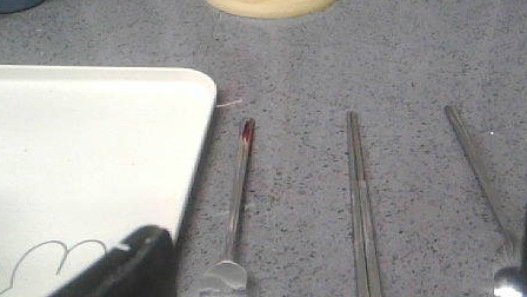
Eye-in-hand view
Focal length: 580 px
(1) How much farther forward along the gripper's axis is the tray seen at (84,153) than the fingertips?
A) 17.3 centimetres B) 25.9 centimetres
Solution: B
(2) gripper has to go left to reach the tray?
A) No B) Yes
Solution: B
